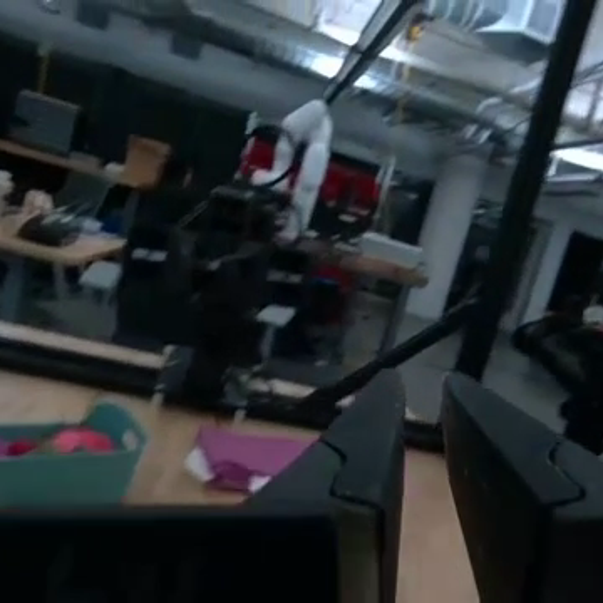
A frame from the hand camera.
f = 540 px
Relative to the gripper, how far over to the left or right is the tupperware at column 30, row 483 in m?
Left 0.269 m
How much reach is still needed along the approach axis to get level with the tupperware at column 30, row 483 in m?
0.239 m
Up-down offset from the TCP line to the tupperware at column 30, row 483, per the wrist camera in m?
Down 0.209 m
